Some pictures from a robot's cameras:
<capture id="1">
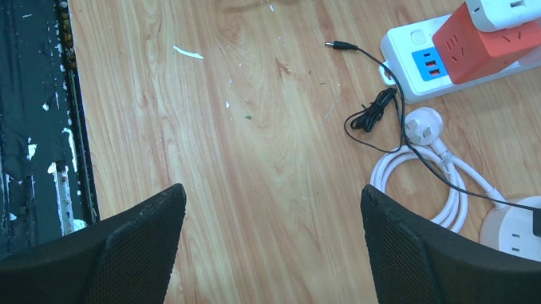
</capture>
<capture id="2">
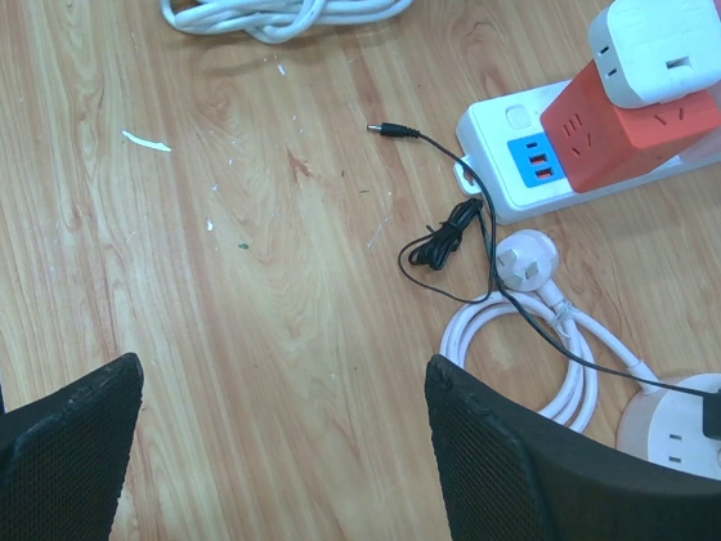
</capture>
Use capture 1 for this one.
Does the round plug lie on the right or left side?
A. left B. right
B. right
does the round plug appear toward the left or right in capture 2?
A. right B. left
A. right
